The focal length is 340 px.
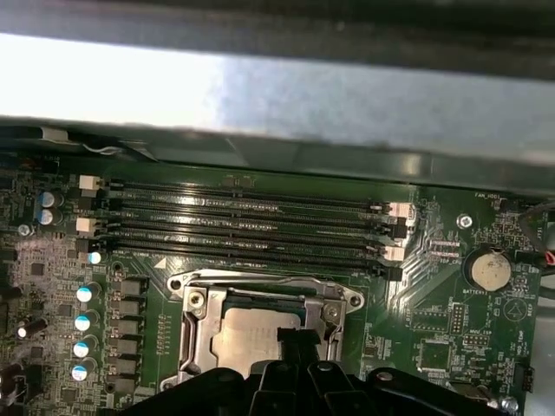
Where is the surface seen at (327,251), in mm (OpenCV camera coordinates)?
(26, 21, 179)

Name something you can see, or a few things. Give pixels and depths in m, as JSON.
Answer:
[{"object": "round coin battery", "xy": [488, 269], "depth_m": 0.173}]

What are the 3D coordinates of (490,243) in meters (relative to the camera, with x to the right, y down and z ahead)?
(0.112, 0.017, 0.179)

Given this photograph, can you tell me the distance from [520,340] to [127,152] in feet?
0.74

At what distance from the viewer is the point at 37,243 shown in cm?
18.3

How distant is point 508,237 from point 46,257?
9.72 inches

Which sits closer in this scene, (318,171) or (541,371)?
(318,171)

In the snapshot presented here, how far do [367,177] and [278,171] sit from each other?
0.04 metres

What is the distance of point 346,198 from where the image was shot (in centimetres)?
17.7

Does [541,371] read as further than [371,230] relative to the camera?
Yes

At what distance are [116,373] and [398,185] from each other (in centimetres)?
18.0

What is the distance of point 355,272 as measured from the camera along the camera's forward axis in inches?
7.10

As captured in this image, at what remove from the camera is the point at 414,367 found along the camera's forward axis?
0.18 m

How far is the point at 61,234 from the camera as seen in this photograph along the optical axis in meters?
0.18

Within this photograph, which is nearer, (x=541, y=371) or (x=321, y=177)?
(x=321, y=177)

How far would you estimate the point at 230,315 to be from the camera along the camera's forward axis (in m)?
0.17

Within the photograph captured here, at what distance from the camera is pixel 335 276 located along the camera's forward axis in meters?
0.18

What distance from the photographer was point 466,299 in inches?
7.11
